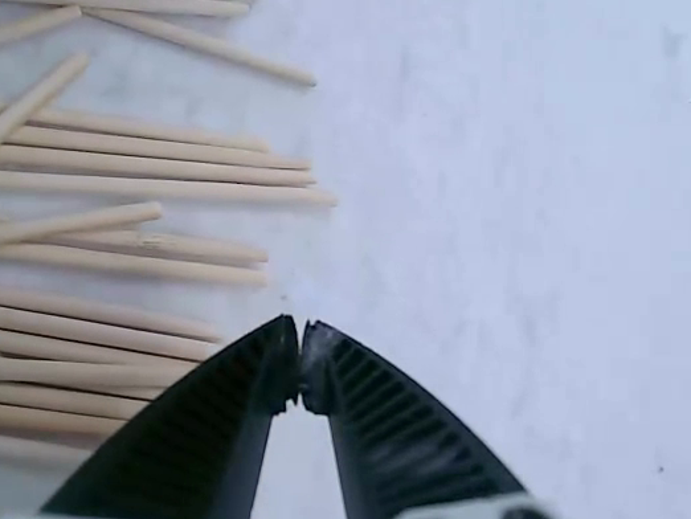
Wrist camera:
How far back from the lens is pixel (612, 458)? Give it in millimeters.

Approx. 223 millimeters

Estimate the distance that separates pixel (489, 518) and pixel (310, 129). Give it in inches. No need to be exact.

Approx. 7 inches

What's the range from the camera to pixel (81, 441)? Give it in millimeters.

Approx. 168 millimeters

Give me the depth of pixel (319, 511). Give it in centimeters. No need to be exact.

Approx. 18 centimeters

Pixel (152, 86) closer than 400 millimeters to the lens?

Yes

